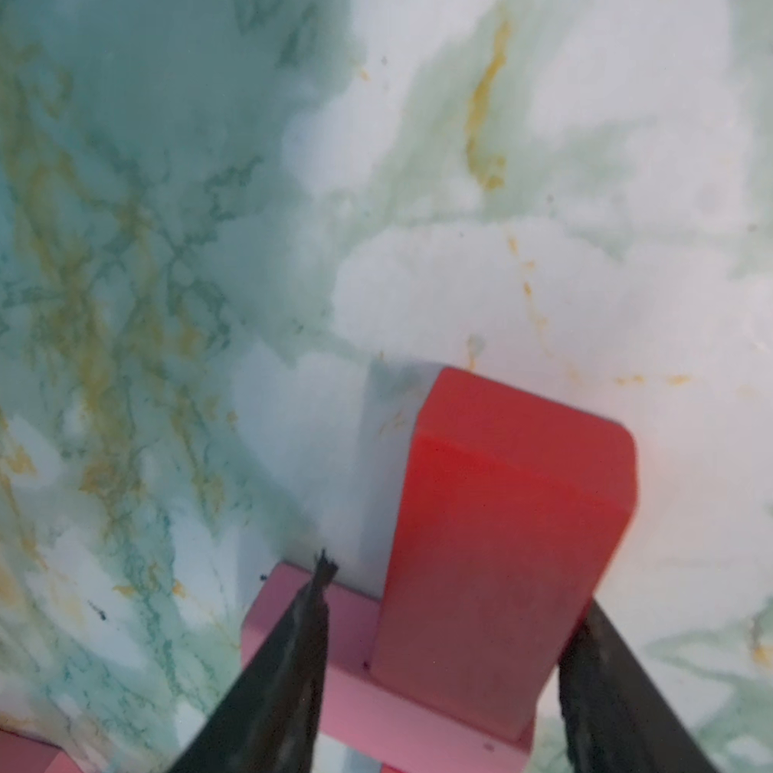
Question: Tell me how wide the red block located at (x=523, y=470) is. Use a full sentence.
Answer: The red block located at (x=523, y=470) has a width of 1.1 in.

Question: closest to cam between the red block located at (x=523, y=470) and the pale pink block located at (x=472, y=764)? Use a full sentence.
Answer: Between the red block located at (x=523, y=470) and the pale pink block located at (x=472, y=764), the one closer to the camera is the red block.

